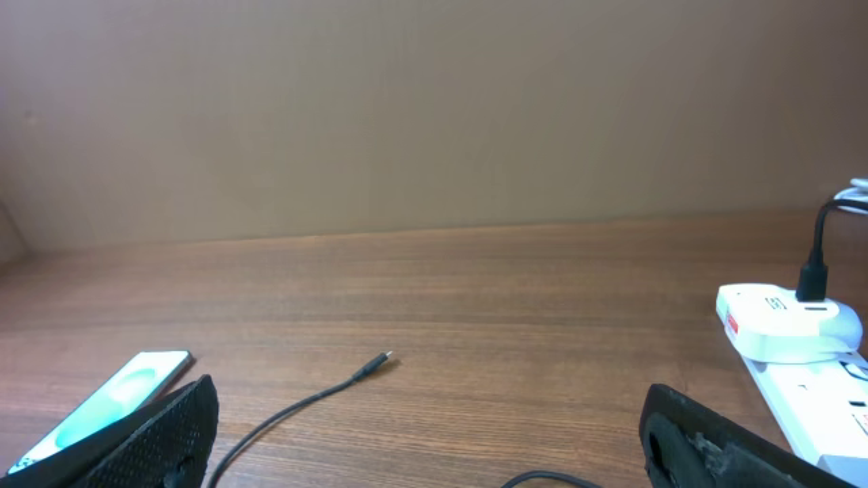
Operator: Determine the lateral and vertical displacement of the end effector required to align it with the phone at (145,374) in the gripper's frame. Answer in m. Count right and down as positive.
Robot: [-0.278, 0.222]
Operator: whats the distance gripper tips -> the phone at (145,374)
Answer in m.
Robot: 0.440
